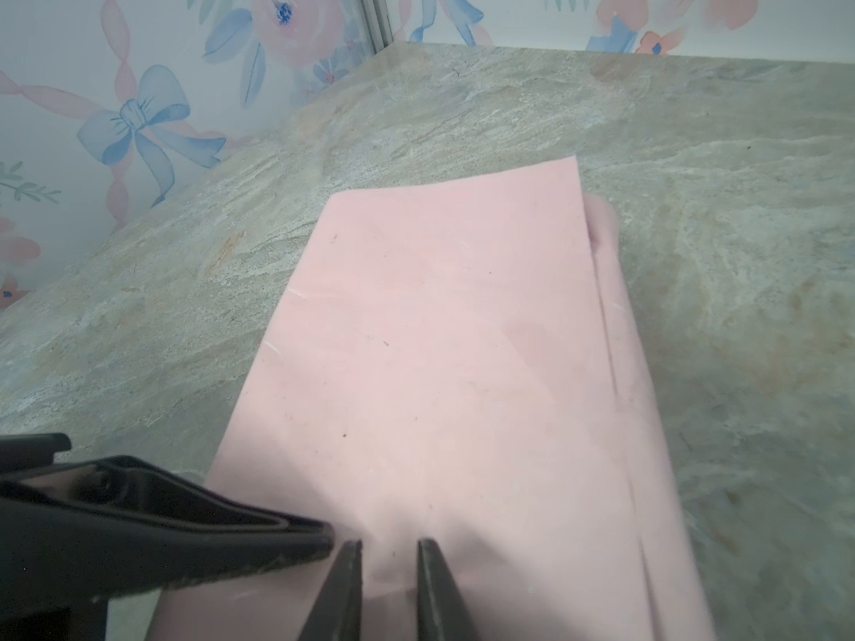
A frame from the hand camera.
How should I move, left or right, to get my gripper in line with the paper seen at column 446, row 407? right
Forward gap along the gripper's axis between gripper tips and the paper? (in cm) 3.8
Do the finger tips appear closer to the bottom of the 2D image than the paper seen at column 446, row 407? yes
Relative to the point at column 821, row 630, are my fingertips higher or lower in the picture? higher
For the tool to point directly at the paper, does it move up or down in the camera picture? up
